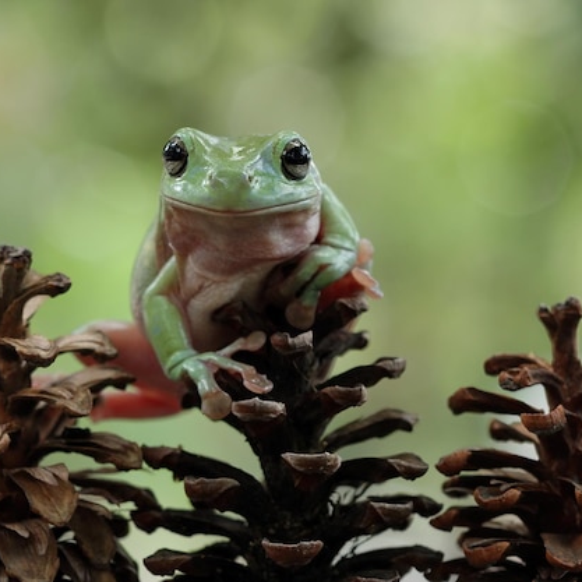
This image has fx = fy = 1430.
the green tree frog depth value (metres):
0.22
